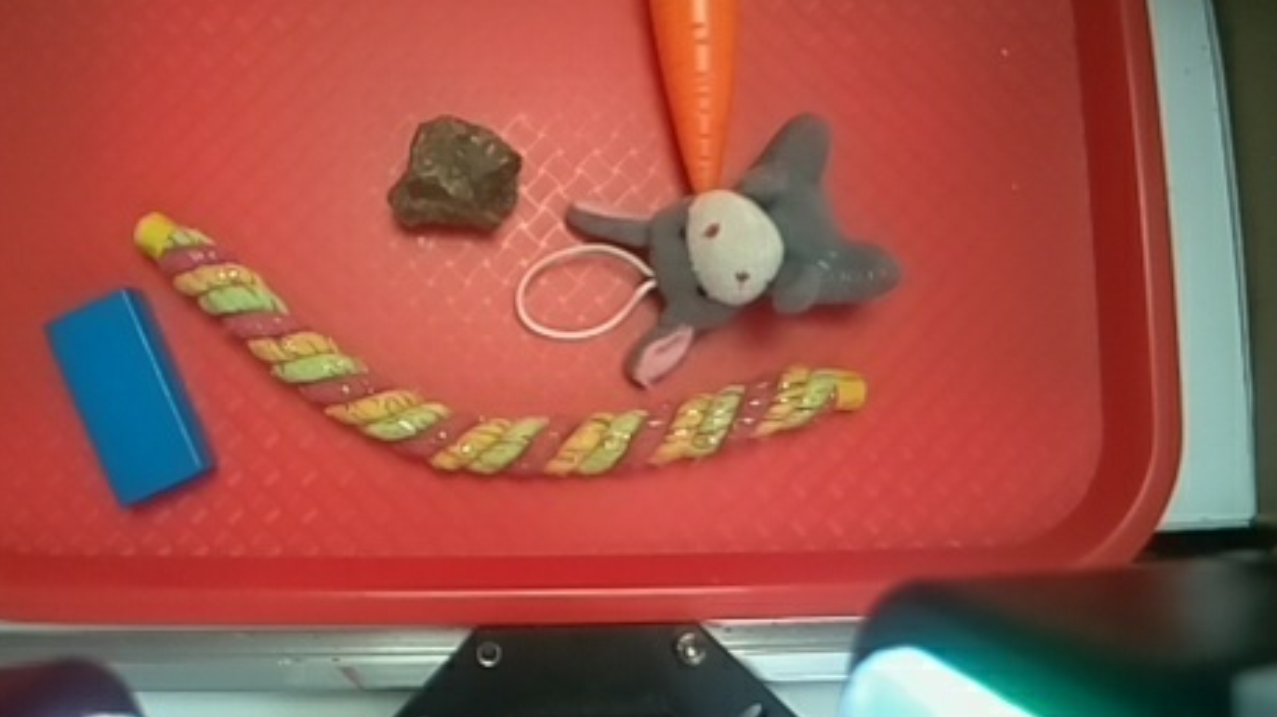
breadth of the rock at pixel (455,174) (metres): 0.036
the block at pixel (126,397) span across (metres): 0.030
farther item, the mouse at pixel (748,249) vs the tray at pixel (9,46): tray
